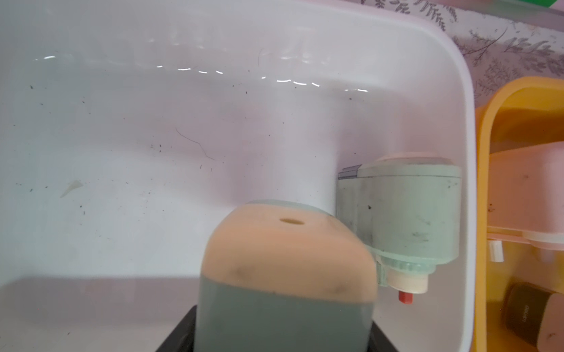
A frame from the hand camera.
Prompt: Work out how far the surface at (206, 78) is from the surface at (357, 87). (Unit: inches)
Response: I get 5.5 inches.

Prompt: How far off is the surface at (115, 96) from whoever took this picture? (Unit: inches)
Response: It's roughly 7.4 inches from the lens.

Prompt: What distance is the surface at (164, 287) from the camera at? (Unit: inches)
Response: The depth is 7.4 inches.

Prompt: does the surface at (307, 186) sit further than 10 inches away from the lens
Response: No

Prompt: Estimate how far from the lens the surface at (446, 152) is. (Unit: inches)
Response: 6.9 inches from the camera.

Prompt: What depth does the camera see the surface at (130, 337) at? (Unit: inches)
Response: 7.2 inches, roughly.

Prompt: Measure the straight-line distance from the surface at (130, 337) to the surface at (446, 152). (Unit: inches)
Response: It's about 11.3 inches.

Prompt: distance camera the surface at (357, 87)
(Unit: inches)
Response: Estimated at 8.7 inches.

